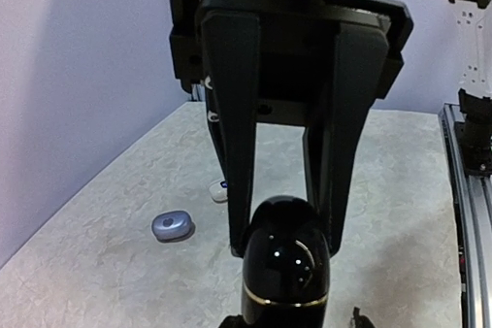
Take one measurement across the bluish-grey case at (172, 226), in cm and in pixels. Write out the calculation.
True span ≈ 4.7 cm
Edges: (169, 211), (176, 242)
Span in the image = √((176 − 169)² + (242 − 211)²) = 32 px
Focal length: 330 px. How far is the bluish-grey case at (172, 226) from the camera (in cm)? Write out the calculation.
Distance = focal length × true span / span in the image = 330 × 4.7 / 32 = 48.5 cm
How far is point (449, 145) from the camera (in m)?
0.65
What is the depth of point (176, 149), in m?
0.70
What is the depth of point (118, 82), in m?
0.69
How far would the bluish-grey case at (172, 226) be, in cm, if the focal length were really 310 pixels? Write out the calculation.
Distance = focal length × true span / span in the image = 310 × 4.7 / 32 = 45.5 cm
